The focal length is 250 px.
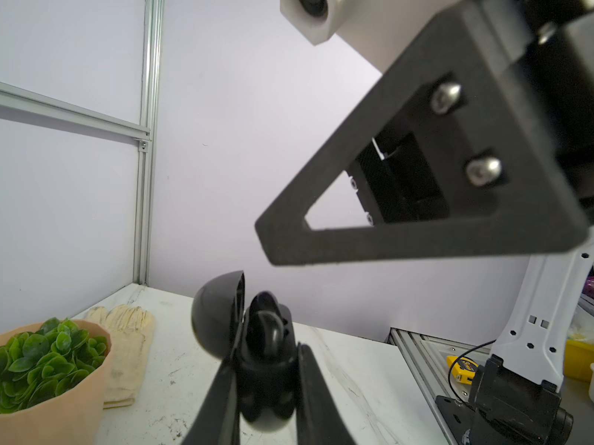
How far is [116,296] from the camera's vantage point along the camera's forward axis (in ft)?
1.89

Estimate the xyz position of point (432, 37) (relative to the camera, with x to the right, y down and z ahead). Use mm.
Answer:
(33, -43, 65)

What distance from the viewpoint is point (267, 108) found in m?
0.63

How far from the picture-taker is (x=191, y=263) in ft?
2.29

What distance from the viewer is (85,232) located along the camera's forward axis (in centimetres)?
50.1

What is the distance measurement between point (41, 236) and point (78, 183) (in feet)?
0.38

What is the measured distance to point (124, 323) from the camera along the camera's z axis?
477mm

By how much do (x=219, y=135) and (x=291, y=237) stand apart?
63.8 cm

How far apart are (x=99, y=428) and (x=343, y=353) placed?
0.44 m

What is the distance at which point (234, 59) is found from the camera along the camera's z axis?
0.61 metres

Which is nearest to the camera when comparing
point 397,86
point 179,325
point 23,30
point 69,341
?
point 397,86

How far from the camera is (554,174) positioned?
0.213 feet

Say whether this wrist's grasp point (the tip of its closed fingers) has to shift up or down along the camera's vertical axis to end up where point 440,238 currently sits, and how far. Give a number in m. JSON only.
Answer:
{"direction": "up", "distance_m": 0.046}

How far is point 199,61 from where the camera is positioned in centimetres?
61.1

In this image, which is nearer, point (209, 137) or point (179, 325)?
point (179, 325)

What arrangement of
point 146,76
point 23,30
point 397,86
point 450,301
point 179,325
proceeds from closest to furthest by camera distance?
point 397,86 < point 23,30 < point 179,325 < point 146,76 < point 450,301

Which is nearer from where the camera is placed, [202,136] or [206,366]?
[206,366]

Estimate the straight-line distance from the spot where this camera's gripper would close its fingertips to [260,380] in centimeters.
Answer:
2.0

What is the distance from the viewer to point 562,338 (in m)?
0.33

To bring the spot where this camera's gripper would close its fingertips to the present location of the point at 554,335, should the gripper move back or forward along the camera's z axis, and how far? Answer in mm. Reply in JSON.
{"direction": "forward", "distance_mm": 236}

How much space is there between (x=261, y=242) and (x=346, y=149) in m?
0.04

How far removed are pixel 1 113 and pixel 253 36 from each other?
1.676 ft

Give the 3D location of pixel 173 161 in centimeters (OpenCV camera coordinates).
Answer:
(-34.4, -15.9, 65.6)

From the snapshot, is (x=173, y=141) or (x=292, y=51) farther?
(x=173, y=141)

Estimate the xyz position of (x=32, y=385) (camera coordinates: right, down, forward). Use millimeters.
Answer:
(-264, 152, 223)

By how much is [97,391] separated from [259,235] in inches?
12.19

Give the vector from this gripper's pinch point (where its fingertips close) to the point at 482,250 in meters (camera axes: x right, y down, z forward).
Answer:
(0.059, -0.043, -0.023)
